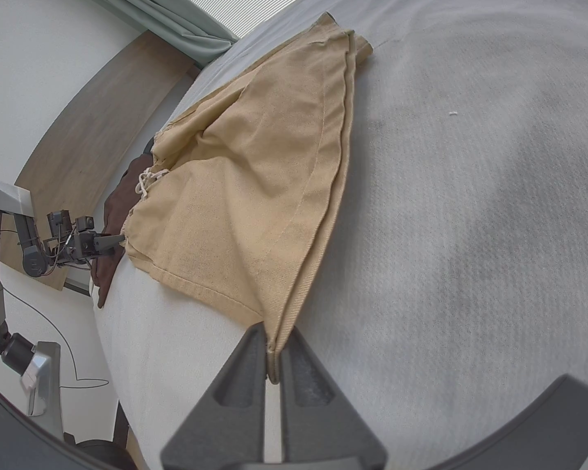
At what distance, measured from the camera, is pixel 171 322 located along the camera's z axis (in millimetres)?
177

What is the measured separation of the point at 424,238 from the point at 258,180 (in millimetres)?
106

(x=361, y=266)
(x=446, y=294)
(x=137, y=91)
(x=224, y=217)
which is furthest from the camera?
(x=137, y=91)

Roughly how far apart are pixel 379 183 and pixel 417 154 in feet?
0.086

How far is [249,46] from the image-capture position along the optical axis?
1.762 feet

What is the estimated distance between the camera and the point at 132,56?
727mm

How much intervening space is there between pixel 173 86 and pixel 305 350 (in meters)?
1.430

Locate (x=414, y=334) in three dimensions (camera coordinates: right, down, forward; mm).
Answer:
(48, 40, 75)

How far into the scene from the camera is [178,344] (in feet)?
0.523

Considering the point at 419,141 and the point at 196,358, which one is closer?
the point at 419,141

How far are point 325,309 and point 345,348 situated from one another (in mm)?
21

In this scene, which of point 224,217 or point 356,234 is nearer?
point 356,234

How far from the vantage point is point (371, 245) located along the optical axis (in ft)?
0.331

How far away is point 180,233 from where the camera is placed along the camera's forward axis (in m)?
0.180

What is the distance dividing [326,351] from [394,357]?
0.031 meters

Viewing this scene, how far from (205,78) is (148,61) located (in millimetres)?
562

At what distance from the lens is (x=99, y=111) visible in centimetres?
65.8

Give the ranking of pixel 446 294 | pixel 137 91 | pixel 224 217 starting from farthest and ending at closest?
pixel 137 91
pixel 224 217
pixel 446 294

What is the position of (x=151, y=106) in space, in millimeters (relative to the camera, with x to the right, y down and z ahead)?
(-761, -683, 862)

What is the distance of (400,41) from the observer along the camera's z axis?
0.438ft

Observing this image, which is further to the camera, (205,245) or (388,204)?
(205,245)

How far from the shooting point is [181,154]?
262 mm

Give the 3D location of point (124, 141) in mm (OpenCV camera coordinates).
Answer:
(-821, -441, 776)
